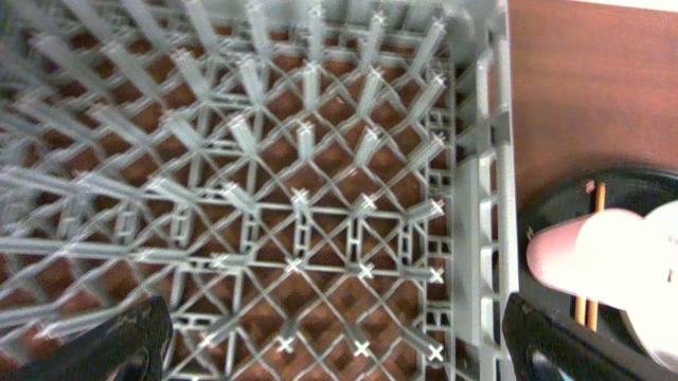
Of the two, pixel column 348, row 51 and pixel column 625, row 267, which is closest to the camera? Tell me briefly.
pixel column 625, row 267
Would you say pixel column 509, row 275 lies more than 60 centimetres from where the camera is?
No.
In this picture, how far from the camera is pixel column 656, row 48? Answer in centimetres. Tell me briefly.
Roughly 42.7 centimetres.
Depth of pixel column 346, row 173 from the viewer? Answer in centimetres. Tell me briefly.
Approximately 34.9 centimetres.
What is the true 3D distance from pixel column 509, row 275 to pixel column 348, row 51? Answer in centimetres. Tell me briefly.
Just about 27.2 centimetres.
If you stretched a string from pixel column 625, row 267 straight to pixel column 207, row 93, how long would it be? Answer in centimetres. Tell me briefly.
Close to 39.8 centimetres.
Report the depth value at pixel column 207, row 93. Answer in centimetres. Tell me briefly.
Its depth is about 33.8 centimetres.
